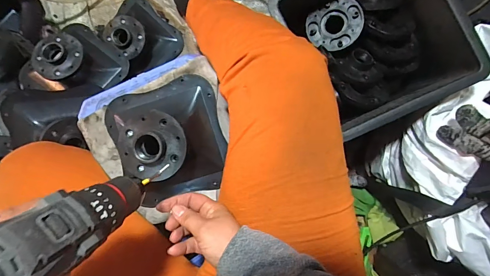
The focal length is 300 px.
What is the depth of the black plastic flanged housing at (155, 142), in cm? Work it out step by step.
Edges: (179, 77), (216, 189)
Actual size ≈ 17.7 cm
Apparent size = √((216 − 179)² + (189 − 77)²) = 118 px
Distance = focal length × actual size / apparent size = 300 × 17.7 / 118 = 45.0 cm
